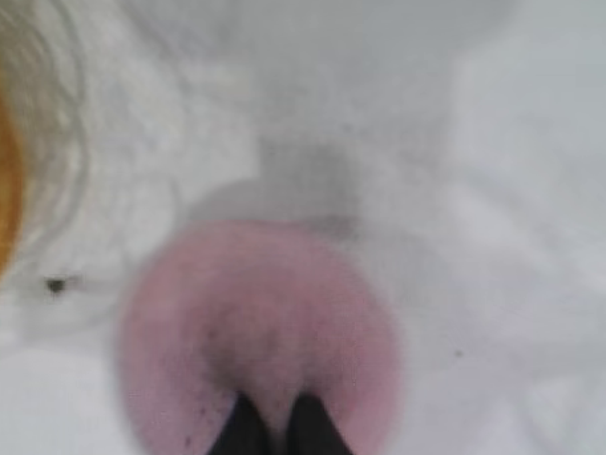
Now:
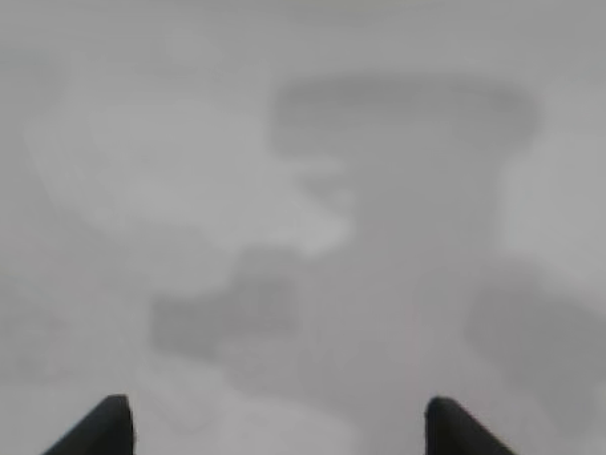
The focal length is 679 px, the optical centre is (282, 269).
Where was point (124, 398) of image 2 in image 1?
on the gripper
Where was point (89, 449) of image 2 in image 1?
on the gripper
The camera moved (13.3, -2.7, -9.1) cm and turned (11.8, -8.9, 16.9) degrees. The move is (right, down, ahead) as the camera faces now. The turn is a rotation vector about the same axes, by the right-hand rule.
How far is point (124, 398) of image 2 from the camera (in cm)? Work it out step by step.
Same point in image 1: it moves with the camera, so can't triangulate
Depth ≈ 11.8 cm
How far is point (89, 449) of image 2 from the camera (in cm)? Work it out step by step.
Same point in image 1: it moves with the camera, so can't triangulate
Depth ≈ 9.9 cm
